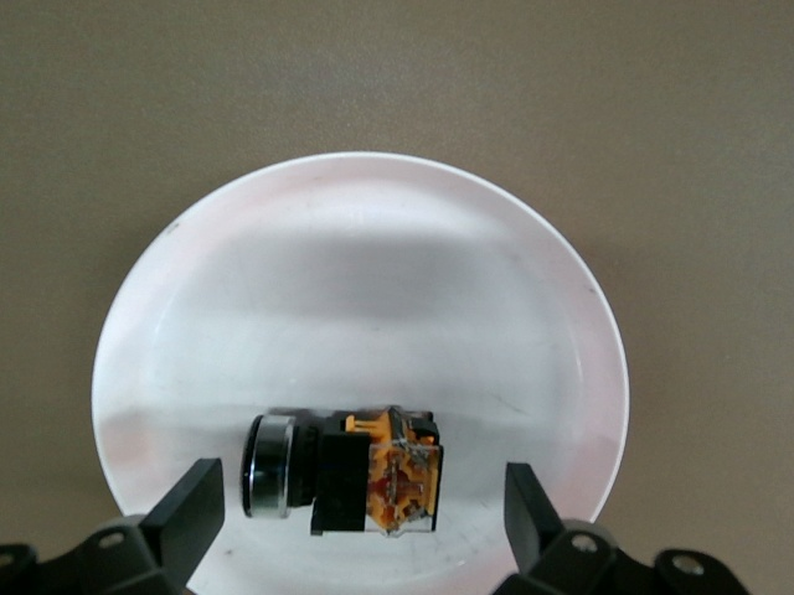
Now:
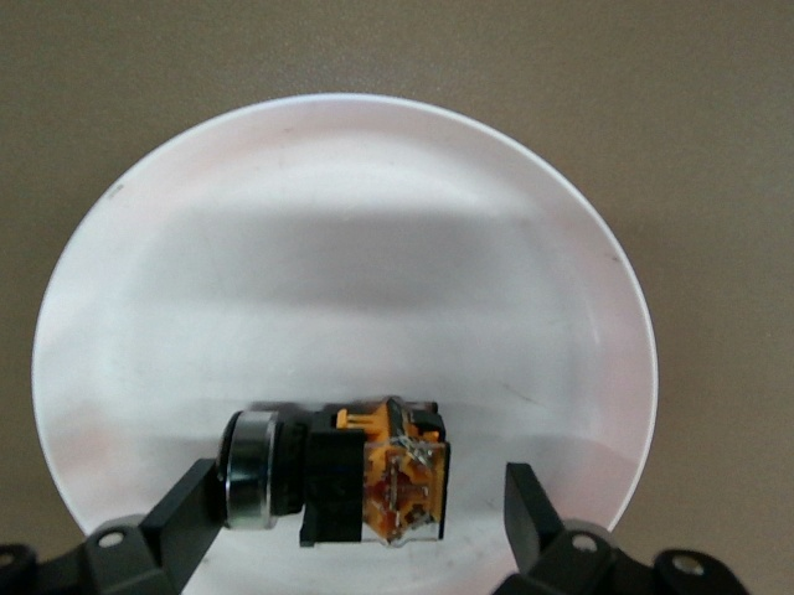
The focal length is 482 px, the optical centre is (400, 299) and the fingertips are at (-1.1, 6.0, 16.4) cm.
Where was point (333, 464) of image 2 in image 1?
[342, 462]
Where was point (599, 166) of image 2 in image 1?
[580, 210]
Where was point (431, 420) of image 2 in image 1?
[427, 427]
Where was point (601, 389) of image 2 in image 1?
[581, 402]
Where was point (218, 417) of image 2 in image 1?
[245, 420]
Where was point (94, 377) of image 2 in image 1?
[141, 386]
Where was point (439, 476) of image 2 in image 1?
[434, 475]
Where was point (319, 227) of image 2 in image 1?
[338, 257]
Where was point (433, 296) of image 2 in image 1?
[434, 317]
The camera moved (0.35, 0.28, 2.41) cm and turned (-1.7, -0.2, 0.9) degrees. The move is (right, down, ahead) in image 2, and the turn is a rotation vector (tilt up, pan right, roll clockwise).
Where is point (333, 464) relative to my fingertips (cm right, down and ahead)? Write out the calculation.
Same point in image 1: (342, 462)
Lens distortion: small
Without the rotation = (342, 462) rotated by (1.7, 0.2, -0.9) degrees = (347, 447)
Parallax in y = 447 - 464 = -17 px
Pixels from centre = 447 - 299 = 148 px
Depth = (focal length * move down - pixels from centre * move ahead) / parallax = (482 * 0.28 - 148 * 2.41) / (-17) = (134.96 - 356.68) / (-17) = -221.72 / (-17) = 13.0 cm
Right of the camera = (x - centre x) * depth / focal length = (333 - 400) * 13.0 / 482 = -1.8 cm
Down from the camera = (y - centre y) * depth / focal length = (464 - 299) * 13.0 / 482 = 4.5 cm
Offset = (right, down, depth) - fingertips = (-1.8, 4.5, 13.0) - (-1.1, 6.0, 16.4) = (-0.7, -1.5, -3.4) cm
Between the fingers? no
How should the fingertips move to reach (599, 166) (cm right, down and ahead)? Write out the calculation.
Same point in image 1: (580, 210)
Lens distortion: small
Without the rotation = (580, 210) rotated by (1.7, 0.2, -0.9) degrees = (581, 192)
Parallax in y = 192 - 166 = 26 px
Pixels from centre = 192 - 299 = -107 px
Depth = (focal length * move down - pixels from centre * move ahead) / parallax = (482 * 0.28 - (-107) * 2.41) / 26 = (134.96 - (-257.87)) / 26 = 392.83 / 26 = 15.1 cm
Right of the camera = (x - centre x) * depth / focal length = (599 - 400) * 15.1 / 482 = 6.2 cm
Down from the camera = (y - centre y) * depth / focal length = (166 - 299) * 15.1 / 482 = -4.2 cm
Offset = (right, down, depth) - fingertips = (6.2, -4.2, 15.1) - (-1.1, 6.0, 16.4) = (7.3, -10.2, -1.3) cm
Between the fingers? no
